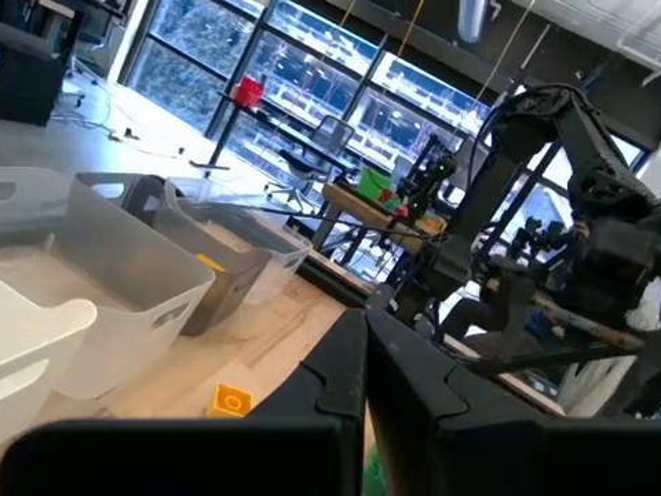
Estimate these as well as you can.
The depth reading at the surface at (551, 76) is 12 ft.
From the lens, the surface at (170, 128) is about 15 ft away.
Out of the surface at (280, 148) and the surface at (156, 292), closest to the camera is the surface at (156, 292).
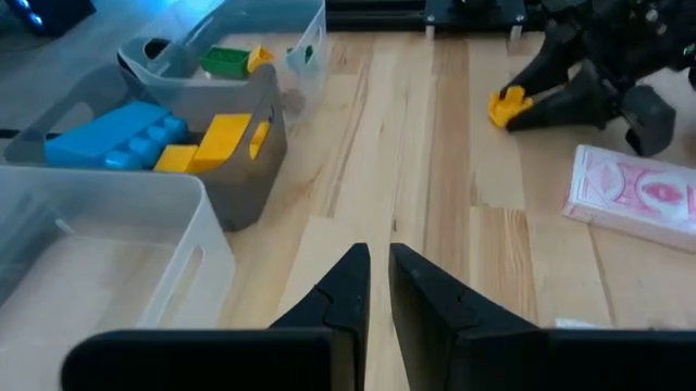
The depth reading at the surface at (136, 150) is 1 ft.
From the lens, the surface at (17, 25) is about 9 ft away.
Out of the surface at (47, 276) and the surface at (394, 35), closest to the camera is the surface at (47, 276).
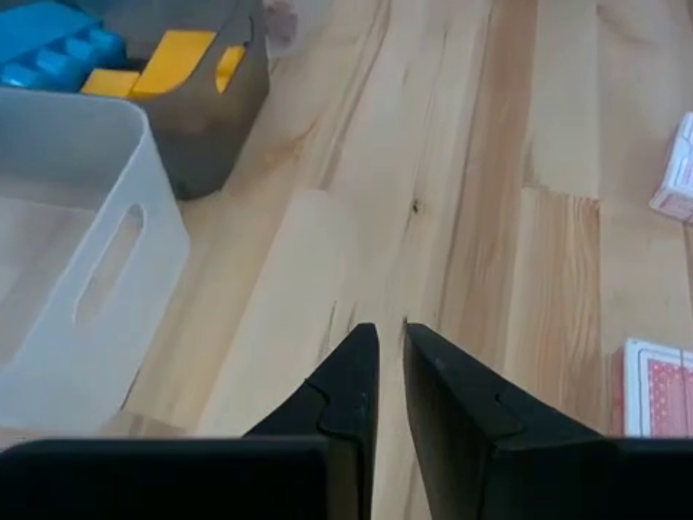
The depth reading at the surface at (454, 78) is 1 ft.
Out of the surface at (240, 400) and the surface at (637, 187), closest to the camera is the surface at (240, 400).
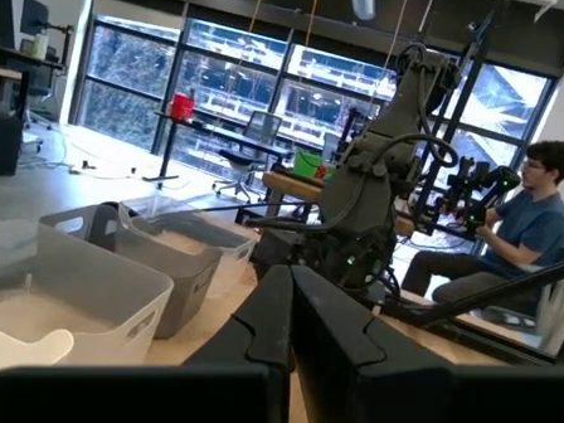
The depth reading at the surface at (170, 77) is 15 ft.
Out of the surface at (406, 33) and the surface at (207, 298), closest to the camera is the surface at (207, 298).
